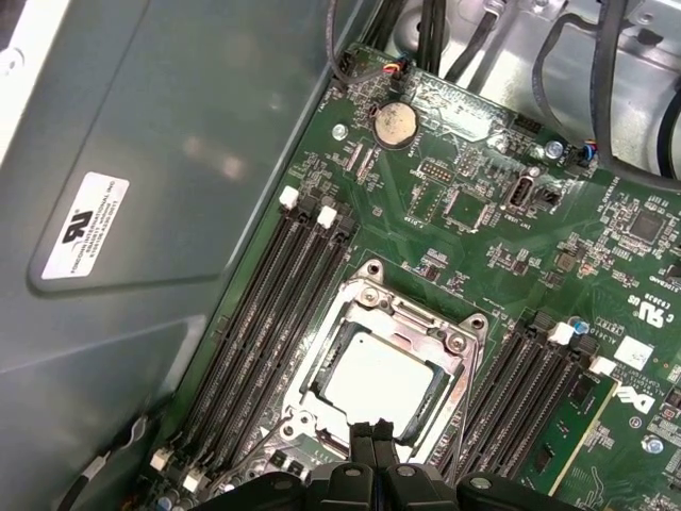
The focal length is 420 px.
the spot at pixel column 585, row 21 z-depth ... 0.20 m
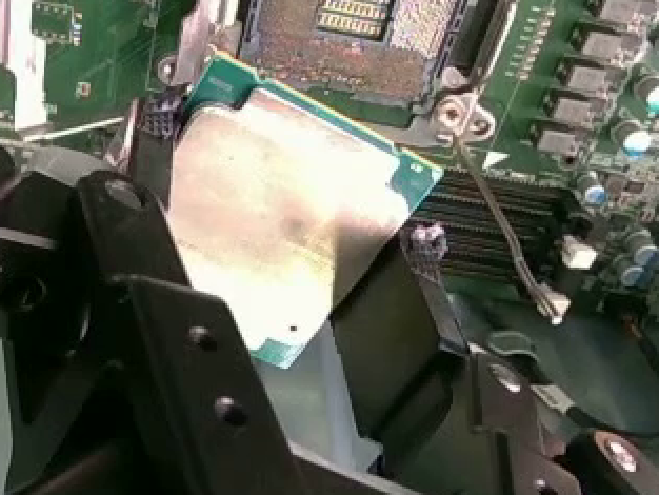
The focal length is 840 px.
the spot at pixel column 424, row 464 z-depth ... 0.12 m
